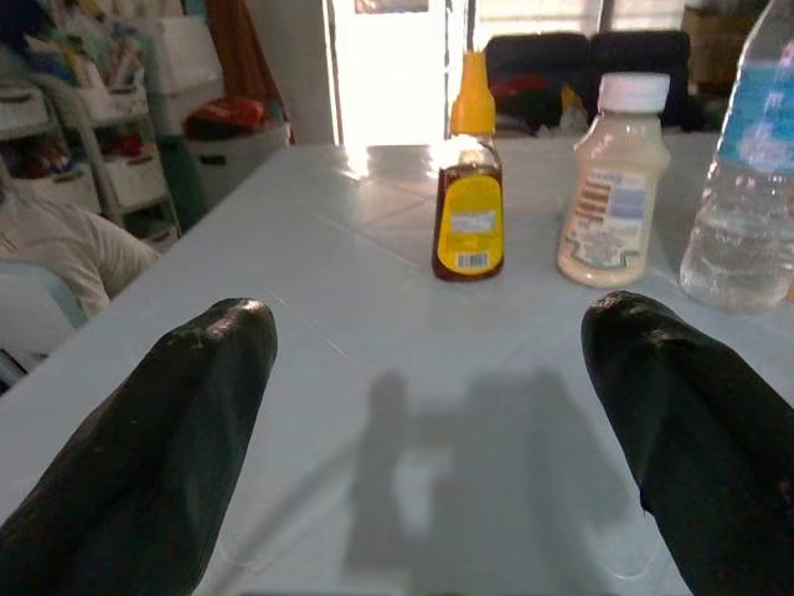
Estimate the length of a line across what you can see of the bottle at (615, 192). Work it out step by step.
Actual size: about 14.2 cm
Edges: (600, 287), (635, 74)
Size in the image = sqrt((635 - 600)^2 + (287 - 74)^2) = 216 px
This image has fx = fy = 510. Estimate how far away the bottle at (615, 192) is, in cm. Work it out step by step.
Depth = focal length * actual size / size in the image = 510 * 14.2 / 216 = 33.5 cm
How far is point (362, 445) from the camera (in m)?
0.246
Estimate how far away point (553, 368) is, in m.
0.294
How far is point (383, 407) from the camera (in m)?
0.270
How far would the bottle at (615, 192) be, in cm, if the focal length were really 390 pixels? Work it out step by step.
Depth = focal length * actual size / size in the image = 390 * 14.2 / 216 = 25.6 cm
